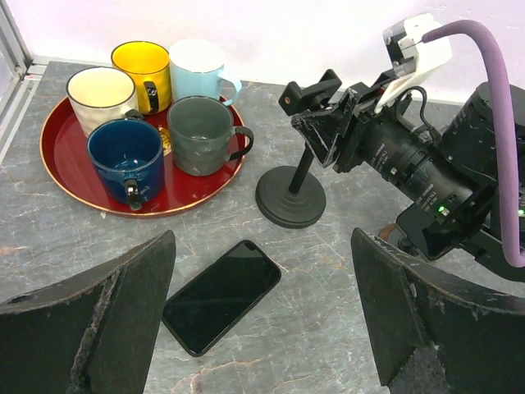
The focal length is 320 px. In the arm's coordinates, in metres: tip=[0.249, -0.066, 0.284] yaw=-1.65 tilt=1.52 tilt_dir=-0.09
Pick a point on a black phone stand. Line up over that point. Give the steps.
Black phone stand: at (290, 197)
Where the gripper would land: (220, 354)
Error right in the image ≈ 0.087 m
Error up in the image ≈ 0.217 m
Image right, in the arm's axes = (cos(yaw), sin(yaw)) = (cos(-1.65), sin(-1.65)) = (-0.079, -0.997)
Image up, in the arm's axes = (-sin(yaw), cos(yaw)) = (0.997, -0.079)
Move = error right × image right + error up × image up = 0.087 × (-0.079, -0.997) + 0.217 × (0.997, -0.079) = (0.209, -0.104) m
Goal = tip + move = (0.249, -0.066) + (0.209, -0.104) = (0.458, -0.170) m
Length of the move = √(0.209² + (-0.104)²) = 0.233 m
Lined up to begin with (within 0.02 m)? 0.233 ≥ 0.02, so no
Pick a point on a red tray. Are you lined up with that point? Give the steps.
Red tray: at (66, 160)
Where the gripper would land: (220, 354)
Error right in the image ≈ -0.245 m
Error up in the image ≈ 0.249 m
Image right, in the arm's axes = (cos(yaw), sin(yaw)) = (cos(-1.65), sin(-1.65)) = (-0.079, -0.997)
Image up, in the arm's axes = (-sin(yaw), cos(yaw)) = (0.997, -0.079)
Move = error right × image right + error up × image up = -0.245 × (-0.079, -0.997) + 0.249 × (0.997, -0.079) = (0.268, 0.225) m
Goal = tip + move = (0.249, -0.066) + (0.268, 0.225) = (0.517, 0.159) m
Length of the move = √(0.268² + 0.225²) = 0.350 m
Lined up (within 0.02 m)? 0.350 ≥ 0.02, so no
